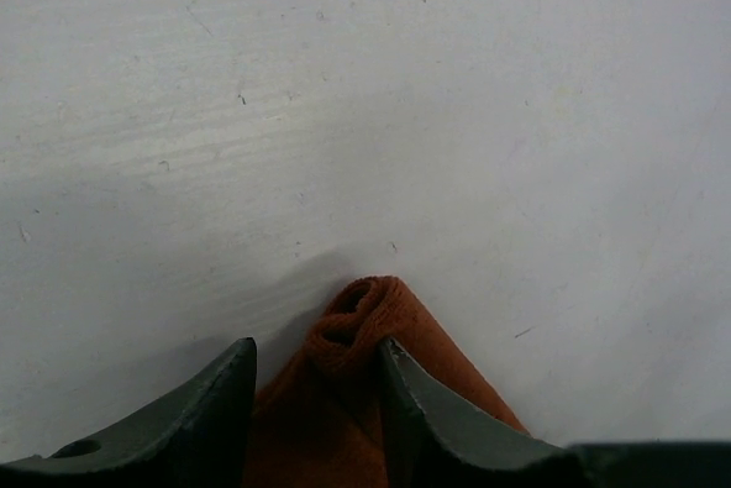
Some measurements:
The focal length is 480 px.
State whether the rust-brown towel at x=361, y=310 appears left or right of the gripper.
right

How far is it, along the gripper's heading, from the fingertips to the rust-brown towel at x=361, y=310 in m? Leave out the unit.
0.02

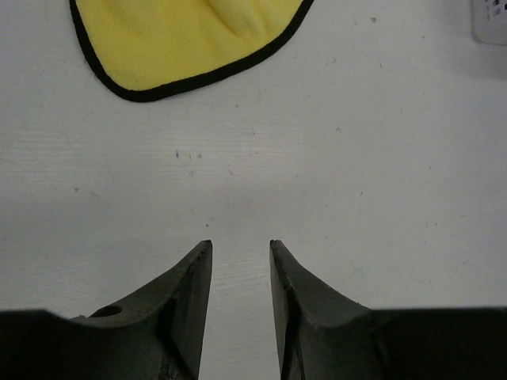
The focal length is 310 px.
State whether the flat yellow dark-edged towel at x=190, y=36 appears left or right of the gripper.
left

How far is it, along the gripper's heading, from the fingertips to the flat yellow dark-edged towel at x=190, y=36 in m? Leave out the unit.
0.18

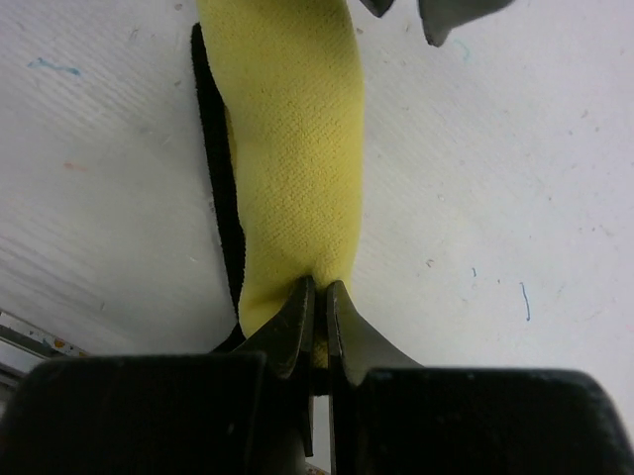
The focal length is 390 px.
State whether the yellow towel at x=292, y=139 appears left or right of the gripper.
left

How far is it, along the gripper's heading, from the fingertips to the yellow towel at x=292, y=139 in m? Leave out the unit.
0.04

